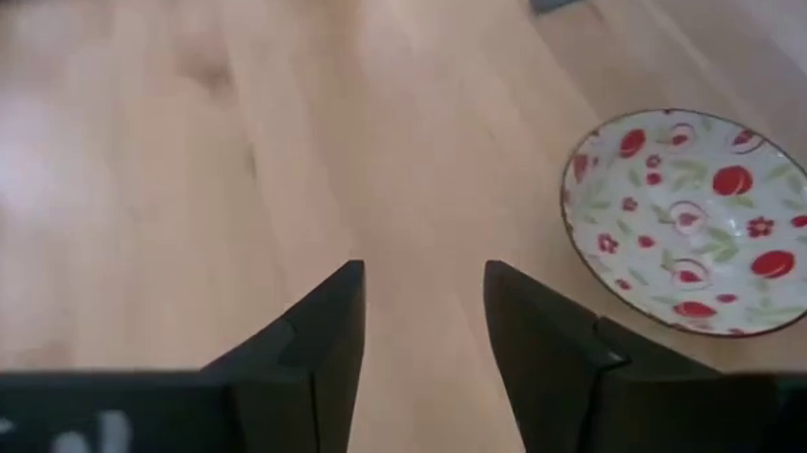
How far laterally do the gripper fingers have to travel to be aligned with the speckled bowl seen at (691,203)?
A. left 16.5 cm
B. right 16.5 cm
B
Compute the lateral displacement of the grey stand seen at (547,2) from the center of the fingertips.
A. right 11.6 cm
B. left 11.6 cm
A
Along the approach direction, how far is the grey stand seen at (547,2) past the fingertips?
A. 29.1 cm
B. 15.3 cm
A
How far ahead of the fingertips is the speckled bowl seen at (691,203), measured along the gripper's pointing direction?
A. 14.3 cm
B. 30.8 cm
A
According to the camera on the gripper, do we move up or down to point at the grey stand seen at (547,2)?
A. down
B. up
B
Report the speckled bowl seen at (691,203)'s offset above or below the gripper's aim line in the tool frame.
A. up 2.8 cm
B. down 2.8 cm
B
